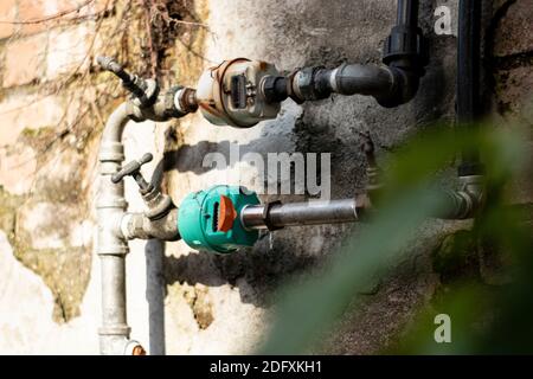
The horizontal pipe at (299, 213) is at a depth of 1.76m.
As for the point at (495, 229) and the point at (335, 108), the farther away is the point at (335, 108).
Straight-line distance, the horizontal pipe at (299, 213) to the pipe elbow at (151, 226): 0.25m.
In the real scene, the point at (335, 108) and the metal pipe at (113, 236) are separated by 0.36m, point to point.
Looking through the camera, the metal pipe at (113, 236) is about 1.99m away.
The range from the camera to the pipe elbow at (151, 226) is 1.93m.
